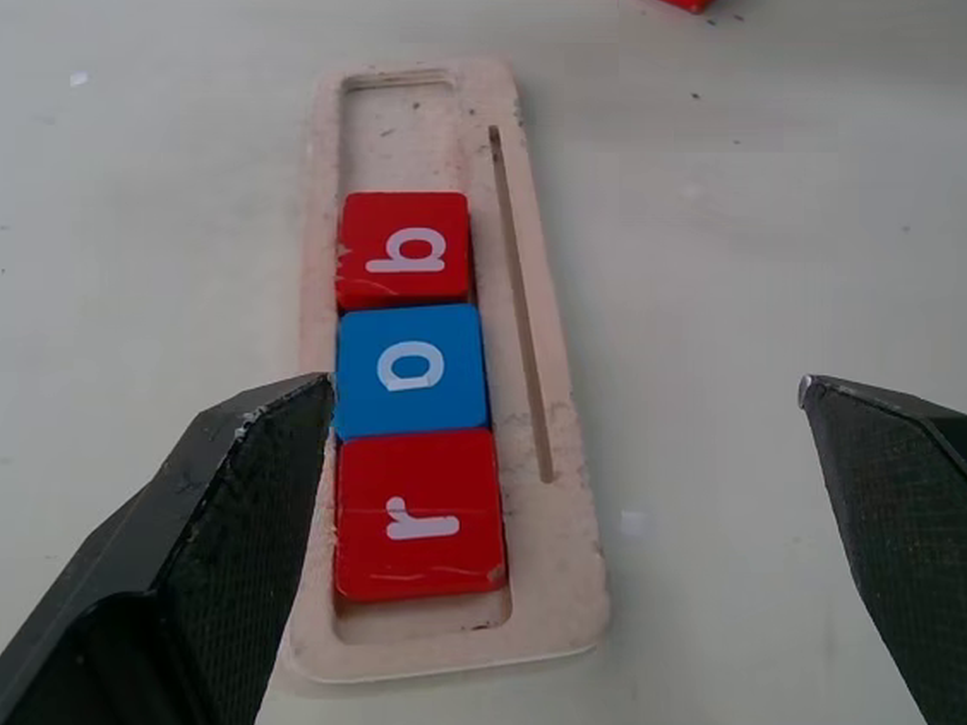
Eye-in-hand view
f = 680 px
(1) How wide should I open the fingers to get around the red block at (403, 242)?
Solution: 3.2 centimetres
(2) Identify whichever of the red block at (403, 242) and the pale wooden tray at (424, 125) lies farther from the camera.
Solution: the pale wooden tray
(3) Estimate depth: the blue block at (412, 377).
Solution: 14.9 centimetres
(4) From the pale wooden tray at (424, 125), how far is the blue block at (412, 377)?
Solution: 8.9 centimetres
